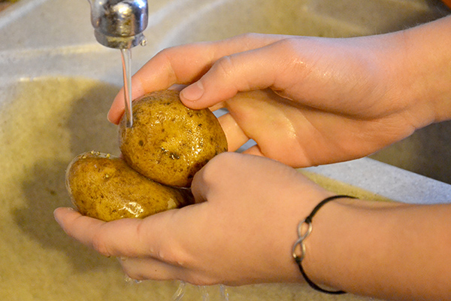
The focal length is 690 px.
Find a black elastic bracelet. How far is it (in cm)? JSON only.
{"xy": [303, 246], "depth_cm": 37.4}
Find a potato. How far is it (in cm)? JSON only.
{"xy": [117, 189], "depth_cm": 43.7}
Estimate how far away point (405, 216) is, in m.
0.365
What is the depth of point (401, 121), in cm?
50.9
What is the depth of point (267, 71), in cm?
44.7
